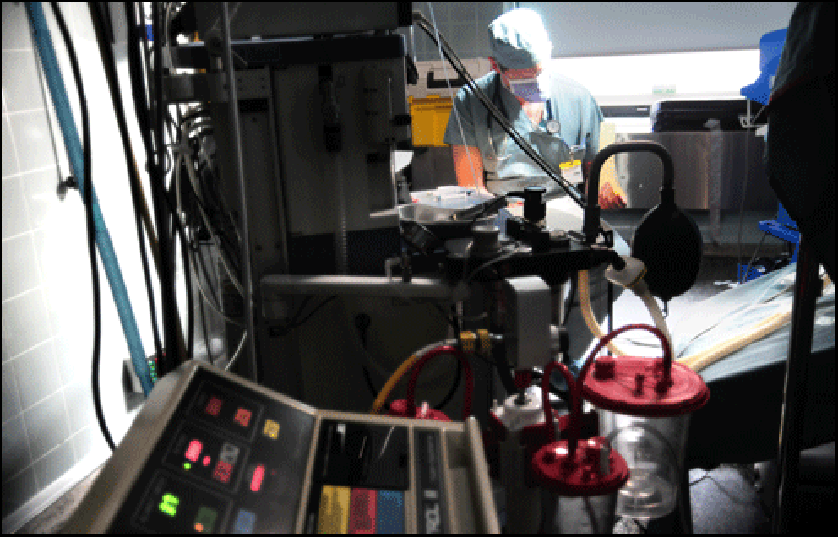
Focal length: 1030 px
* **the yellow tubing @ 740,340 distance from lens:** 1.96 meters
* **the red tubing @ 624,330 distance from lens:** 1.40 meters
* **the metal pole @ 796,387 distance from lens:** 1.63 meters
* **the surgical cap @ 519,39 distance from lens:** 2.98 meters
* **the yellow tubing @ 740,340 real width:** 0.02 meters
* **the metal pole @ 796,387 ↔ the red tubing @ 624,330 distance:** 0.41 meters
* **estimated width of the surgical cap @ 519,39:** 0.20 meters
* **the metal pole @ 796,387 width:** 0.03 meters
